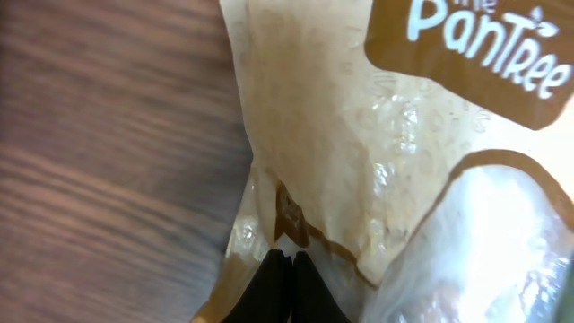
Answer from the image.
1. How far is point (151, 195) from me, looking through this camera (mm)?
121 millimetres
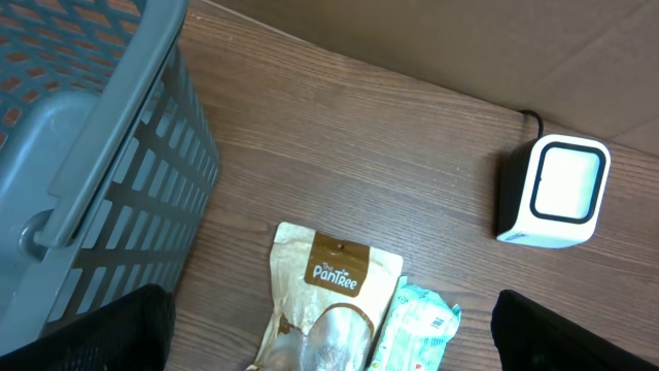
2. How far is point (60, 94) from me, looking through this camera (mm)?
398 millimetres
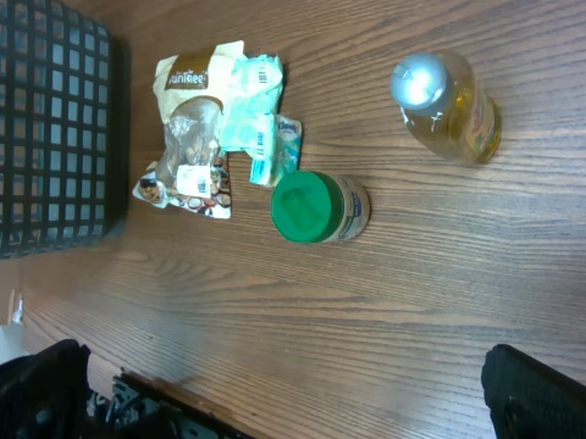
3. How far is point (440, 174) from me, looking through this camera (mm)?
365 millimetres
